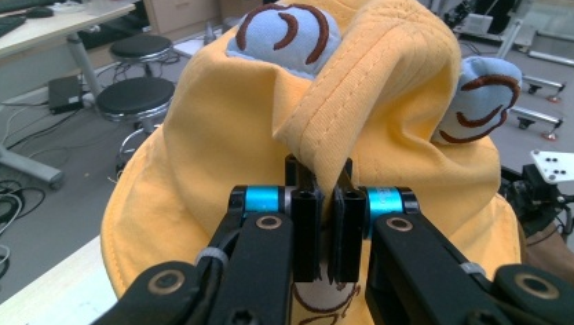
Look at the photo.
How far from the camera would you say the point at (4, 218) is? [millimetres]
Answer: About 1244 mm.
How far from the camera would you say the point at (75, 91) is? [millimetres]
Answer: About 1952 mm.
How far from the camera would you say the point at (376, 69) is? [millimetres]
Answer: About 91 mm.
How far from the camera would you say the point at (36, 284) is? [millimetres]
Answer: About 423 mm.
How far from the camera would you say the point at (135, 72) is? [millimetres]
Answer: About 2273 mm.
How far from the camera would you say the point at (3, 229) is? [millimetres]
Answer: About 1203 mm.
